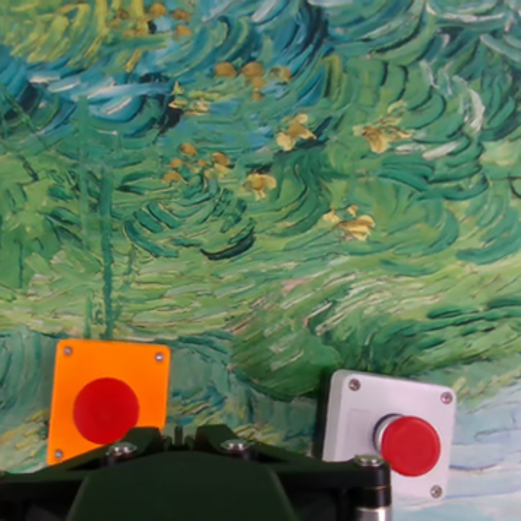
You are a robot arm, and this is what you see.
(1) Give the depth of the small red cap at (x=411, y=446) relative to the camera. Answer in cm.
Solution: About 38.4 centimeters.
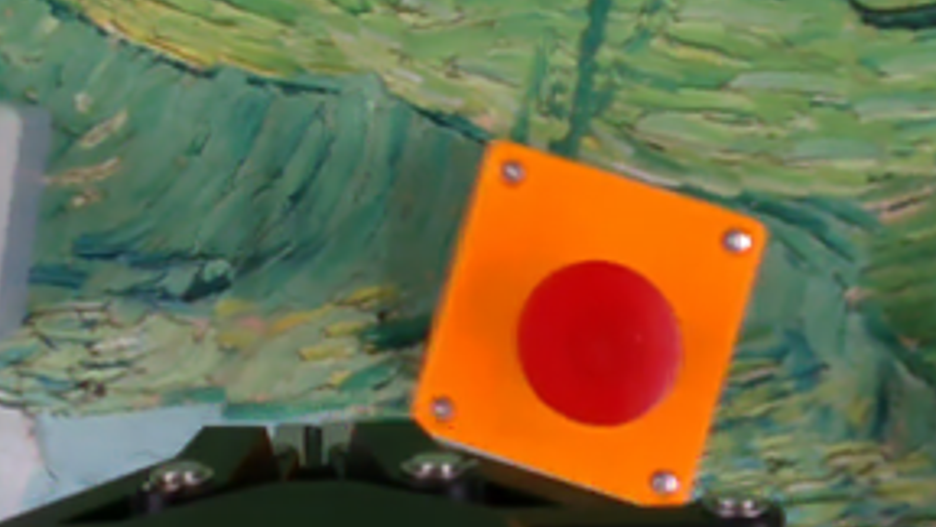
(2) Give the depth of the small red cap at (x=599, y=333) relative to the camera. Answer in cm.
Solution: About 35.6 centimeters.
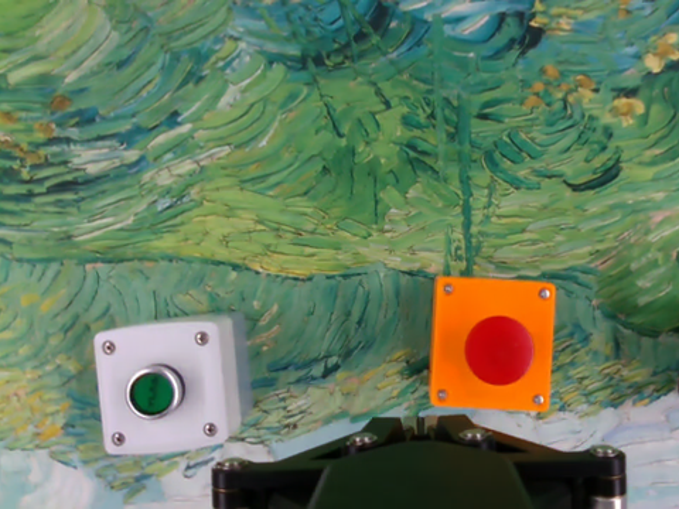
(3) Give the depth of the orange box relative to the camera. Answer in cm.
Solution: About 36.4 centimeters.
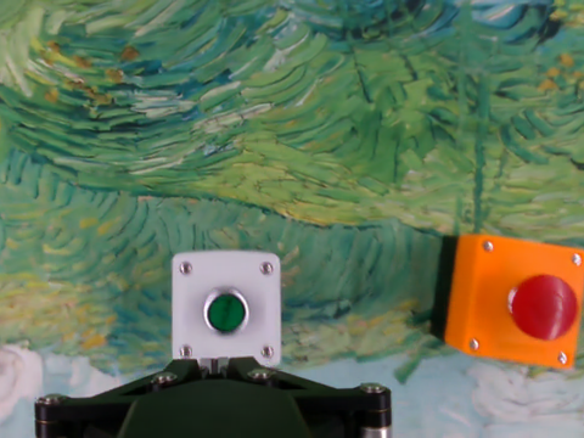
(4) Give the depth of the small red cap relative to the camera. Answer in cm.
Solution: About 33.7 centimeters.
